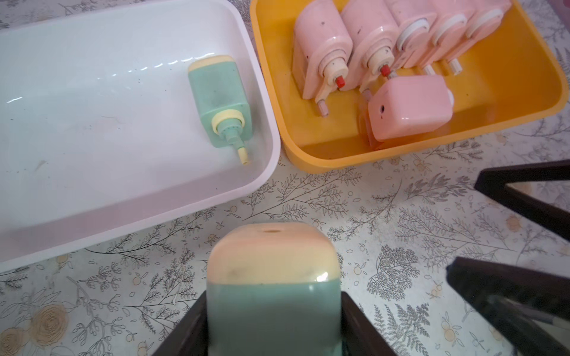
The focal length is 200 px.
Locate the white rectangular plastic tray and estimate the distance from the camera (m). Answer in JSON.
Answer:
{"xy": [92, 107], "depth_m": 0.278}

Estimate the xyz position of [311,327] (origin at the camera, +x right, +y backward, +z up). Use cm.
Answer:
(1.2, -7.1, -4.8)

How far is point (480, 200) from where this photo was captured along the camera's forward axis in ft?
0.863

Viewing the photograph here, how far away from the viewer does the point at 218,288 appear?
2.84 inches

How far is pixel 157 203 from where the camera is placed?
25.0cm

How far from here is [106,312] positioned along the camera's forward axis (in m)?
0.223

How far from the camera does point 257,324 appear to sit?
7.0 centimetres

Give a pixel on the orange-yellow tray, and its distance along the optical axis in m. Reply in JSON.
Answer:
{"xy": [493, 80], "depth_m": 0.301}

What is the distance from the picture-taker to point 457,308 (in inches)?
9.13

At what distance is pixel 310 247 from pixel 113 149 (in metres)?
0.306

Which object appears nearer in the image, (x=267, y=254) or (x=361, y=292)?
(x=267, y=254)

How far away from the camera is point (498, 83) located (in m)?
0.298

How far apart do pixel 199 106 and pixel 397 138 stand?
0.754 ft

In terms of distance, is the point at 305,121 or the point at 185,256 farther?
the point at 305,121

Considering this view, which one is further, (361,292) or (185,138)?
(185,138)

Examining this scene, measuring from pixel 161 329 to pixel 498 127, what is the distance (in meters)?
0.416

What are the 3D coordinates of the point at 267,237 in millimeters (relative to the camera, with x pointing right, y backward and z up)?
(-4, -78, -20)

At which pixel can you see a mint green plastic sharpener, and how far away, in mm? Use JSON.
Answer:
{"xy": [273, 292], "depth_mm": 70}

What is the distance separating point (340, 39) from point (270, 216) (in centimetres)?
20.3

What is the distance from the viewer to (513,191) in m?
0.141
